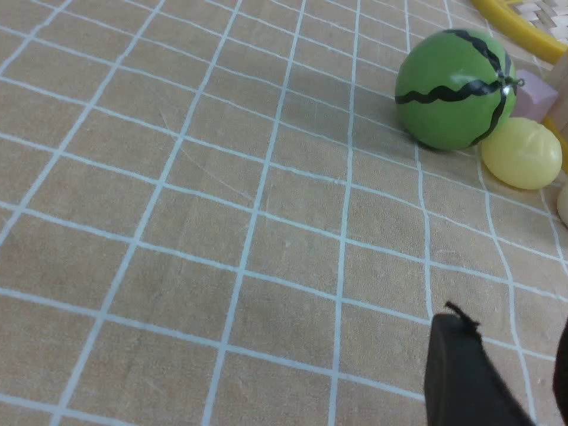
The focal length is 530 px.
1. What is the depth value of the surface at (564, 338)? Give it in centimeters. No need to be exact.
Around 11 centimetres
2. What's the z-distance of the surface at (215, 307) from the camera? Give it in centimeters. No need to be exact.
Around 22 centimetres
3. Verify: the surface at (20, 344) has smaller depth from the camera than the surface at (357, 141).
Yes
